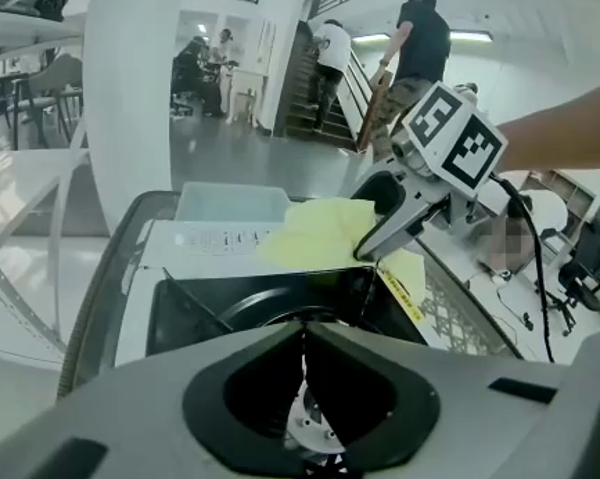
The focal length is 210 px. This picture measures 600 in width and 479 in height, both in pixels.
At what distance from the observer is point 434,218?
7.76 inches

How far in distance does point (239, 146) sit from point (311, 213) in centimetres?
233.2

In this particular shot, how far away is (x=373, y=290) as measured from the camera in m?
0.21

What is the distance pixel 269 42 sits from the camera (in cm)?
212.9

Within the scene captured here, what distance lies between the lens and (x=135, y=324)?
12.0cm

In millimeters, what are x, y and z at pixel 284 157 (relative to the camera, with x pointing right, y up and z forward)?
(-171, 915, 2197)

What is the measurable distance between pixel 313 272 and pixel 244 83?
3.29 m

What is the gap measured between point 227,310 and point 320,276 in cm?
9.2

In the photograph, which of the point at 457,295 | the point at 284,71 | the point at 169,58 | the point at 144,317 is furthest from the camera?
the point at 284,71

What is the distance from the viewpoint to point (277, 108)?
2275 millimetres

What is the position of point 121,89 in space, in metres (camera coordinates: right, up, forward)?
(-0.499, 0.401, 0.381)

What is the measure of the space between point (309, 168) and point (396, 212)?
2.06m

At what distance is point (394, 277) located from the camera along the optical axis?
0.752 ft

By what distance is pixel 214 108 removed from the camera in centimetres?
283.3

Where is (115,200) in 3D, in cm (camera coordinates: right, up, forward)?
(-63.3, 12.1, 57.2)

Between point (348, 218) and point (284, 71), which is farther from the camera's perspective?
point (284, 71)

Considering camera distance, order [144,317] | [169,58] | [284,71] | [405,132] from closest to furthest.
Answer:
1. [144,317]
2. [405,132]
3. [169,58]
4. [284,71]

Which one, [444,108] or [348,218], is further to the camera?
[348,218]

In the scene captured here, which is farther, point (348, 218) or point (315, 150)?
point (315, 150)

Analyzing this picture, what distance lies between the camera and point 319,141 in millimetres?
2811

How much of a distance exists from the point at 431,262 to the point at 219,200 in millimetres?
475

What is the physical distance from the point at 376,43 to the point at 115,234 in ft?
16.96

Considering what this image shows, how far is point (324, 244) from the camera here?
225mm
